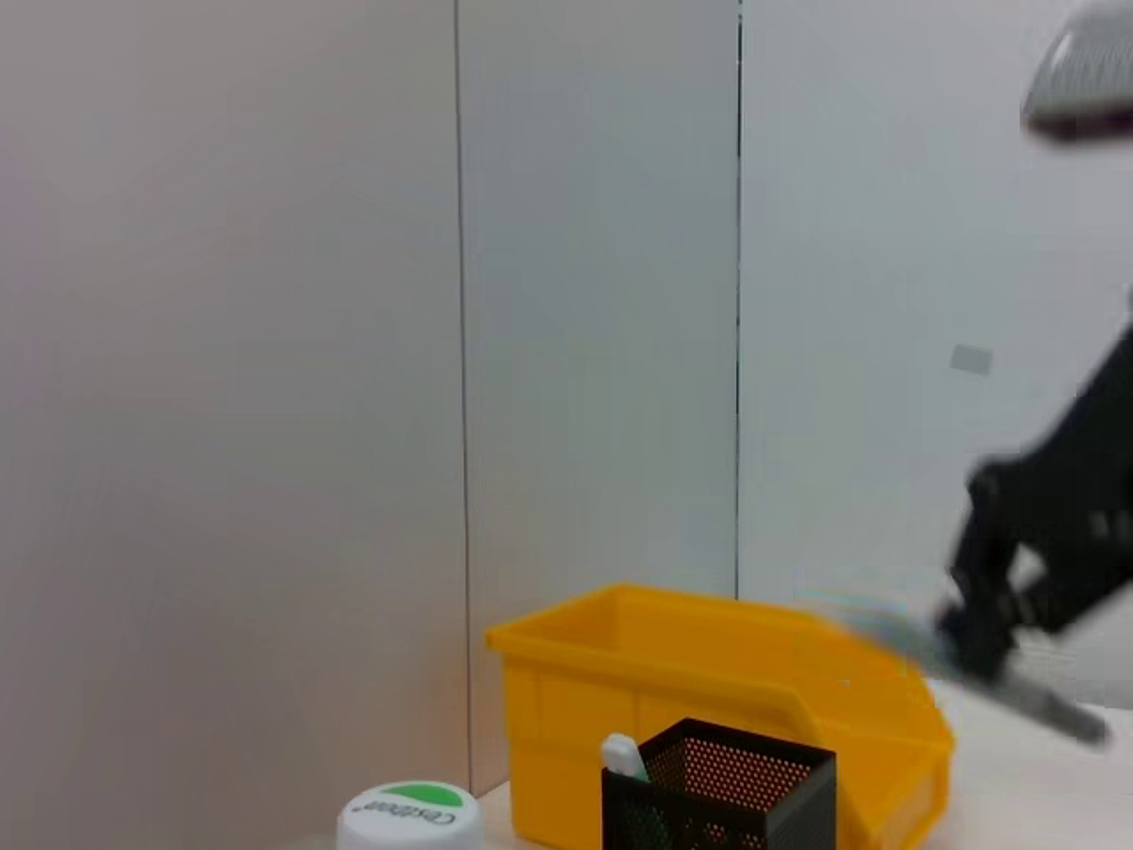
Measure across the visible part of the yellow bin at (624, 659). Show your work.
Actual size ≈ 23.4 cm
Opposite edges: (508, 718), (942, 718)
Apparent size = 942 − 508 = 434 px
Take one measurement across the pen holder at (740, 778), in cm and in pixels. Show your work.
Actual size ≈ 9.4 cm
Opposite edges: (602, 785), (834, 785)
Apparent size = 834 − 602 = 232 px
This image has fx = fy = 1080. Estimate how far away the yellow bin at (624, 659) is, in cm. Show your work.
Depth = focal length × actual size / apparent size = 1080 × 23.4 / 434 = 58.2 cm
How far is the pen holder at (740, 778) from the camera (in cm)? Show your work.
Depth = focal length × actual size / apparent size = 1080 × 9.4 / 232 = 43.8 cm
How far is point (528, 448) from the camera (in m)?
0.694
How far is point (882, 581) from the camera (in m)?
0.936
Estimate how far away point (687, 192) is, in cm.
87.7
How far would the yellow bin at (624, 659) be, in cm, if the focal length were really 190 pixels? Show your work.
Depth = focal length × actual size / apparent size = 190 × 23.4 / 434 = 10.2 cm
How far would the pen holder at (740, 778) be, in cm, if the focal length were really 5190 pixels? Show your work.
Depth = focal length × actual size / apparent size = 5190 × 9.4 / 232 = 210.3 cm
